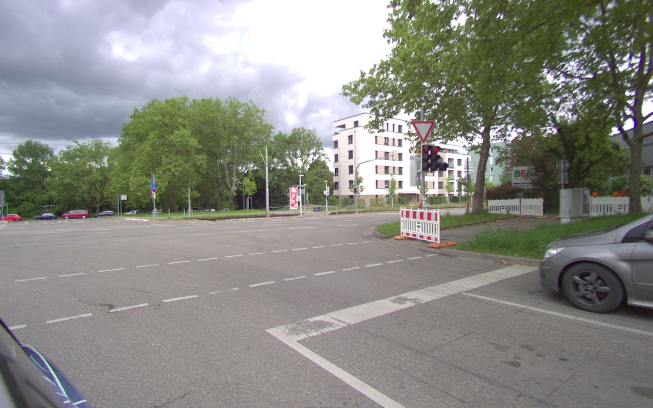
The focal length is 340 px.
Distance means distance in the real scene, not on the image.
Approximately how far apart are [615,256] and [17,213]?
314 ft

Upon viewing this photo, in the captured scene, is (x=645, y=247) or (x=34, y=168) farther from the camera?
(x=34, y=168)

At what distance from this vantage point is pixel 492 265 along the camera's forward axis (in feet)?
24.0

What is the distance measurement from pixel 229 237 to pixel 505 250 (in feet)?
33.2

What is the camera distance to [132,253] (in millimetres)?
10074

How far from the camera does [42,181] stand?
77.8 meters

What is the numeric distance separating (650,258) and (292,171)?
204 feet

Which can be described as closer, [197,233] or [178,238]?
[178,238]

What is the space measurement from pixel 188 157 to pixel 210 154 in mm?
12433

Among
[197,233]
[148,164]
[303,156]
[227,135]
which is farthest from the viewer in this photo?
[303,156]

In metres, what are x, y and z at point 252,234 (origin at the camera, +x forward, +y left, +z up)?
(15.13, 3.09, -1.37)

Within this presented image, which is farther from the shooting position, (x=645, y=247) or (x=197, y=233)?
(x=197, y=233)

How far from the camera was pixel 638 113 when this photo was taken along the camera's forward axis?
1402cm

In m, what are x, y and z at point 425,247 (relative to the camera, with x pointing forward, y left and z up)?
(10.06, -3.10, -1.28)

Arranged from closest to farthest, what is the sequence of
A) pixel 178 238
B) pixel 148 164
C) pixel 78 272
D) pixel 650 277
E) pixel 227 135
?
pixel 650 277, pixel 78 272, pixel 178 238, pixel 148 164, pixel 227 135

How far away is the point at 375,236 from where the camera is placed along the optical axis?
13490 mm

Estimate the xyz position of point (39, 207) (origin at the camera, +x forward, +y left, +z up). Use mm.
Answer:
(73945, 61412, -1015)

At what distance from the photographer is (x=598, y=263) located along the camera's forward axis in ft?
14.2

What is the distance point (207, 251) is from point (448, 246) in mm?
6967

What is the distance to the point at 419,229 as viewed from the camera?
1420 cm

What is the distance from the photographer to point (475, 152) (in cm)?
2306

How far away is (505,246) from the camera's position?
8.41m

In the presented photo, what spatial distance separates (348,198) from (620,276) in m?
56.2
